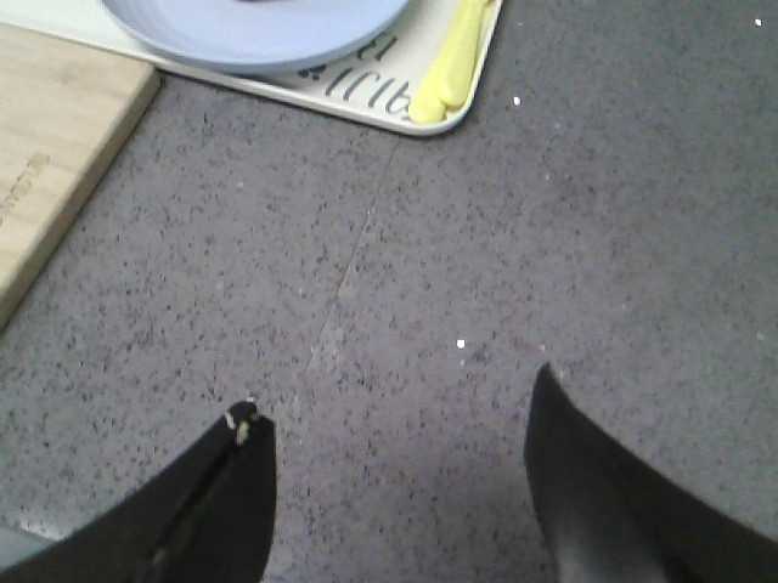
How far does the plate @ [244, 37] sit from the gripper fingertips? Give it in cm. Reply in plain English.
The Euclidean distance from the gripper fingertips to the plate @ [244, 37] is 36.3 cm.

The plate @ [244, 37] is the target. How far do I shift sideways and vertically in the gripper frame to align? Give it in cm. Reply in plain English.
In the gripper frame, pointing the fingers straight at the plate @ [244, 37] calls for a shift of 10.0 cm left and 8.0 cm up.

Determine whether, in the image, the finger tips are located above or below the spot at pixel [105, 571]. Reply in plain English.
In the image, the finger tips are above the spot at pixel [105, 571].

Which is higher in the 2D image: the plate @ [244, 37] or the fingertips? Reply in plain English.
In the 2D image, the plate @ [244, 37] appears higher than the fingertips.

